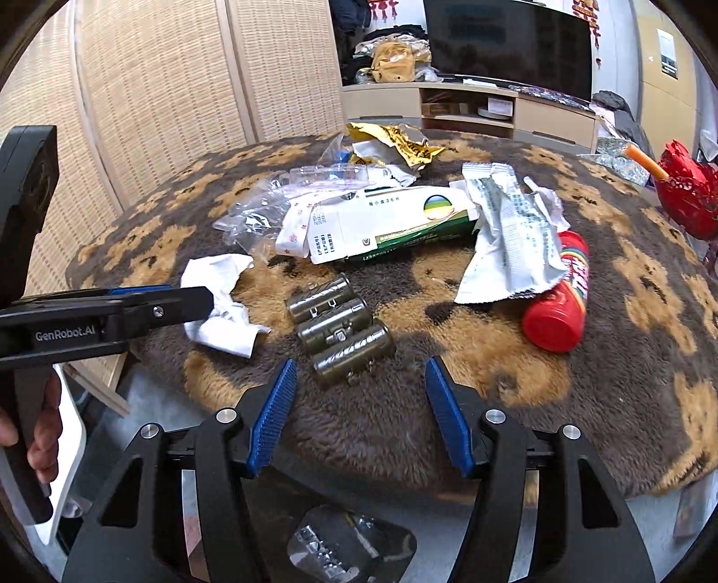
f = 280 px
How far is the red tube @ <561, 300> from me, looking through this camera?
Maybe 111mm.
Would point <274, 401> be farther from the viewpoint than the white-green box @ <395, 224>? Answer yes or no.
no
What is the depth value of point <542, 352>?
Point <542, 352> sits about 121mm away.
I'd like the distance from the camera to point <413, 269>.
Roughly 178mm.
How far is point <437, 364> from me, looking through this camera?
108mm.
